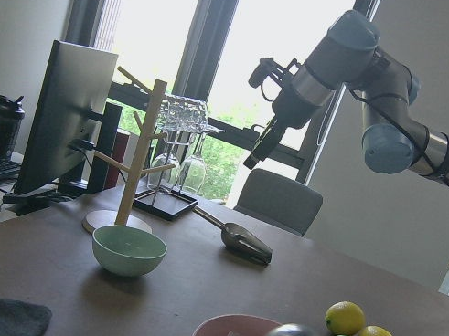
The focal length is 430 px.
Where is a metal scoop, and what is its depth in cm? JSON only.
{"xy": [240, 241], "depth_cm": 104.7}
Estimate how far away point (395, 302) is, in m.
1.114
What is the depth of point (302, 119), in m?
0.789
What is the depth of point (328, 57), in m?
0.719
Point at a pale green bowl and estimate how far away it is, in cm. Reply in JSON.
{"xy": [118, 244], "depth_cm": 81.6}
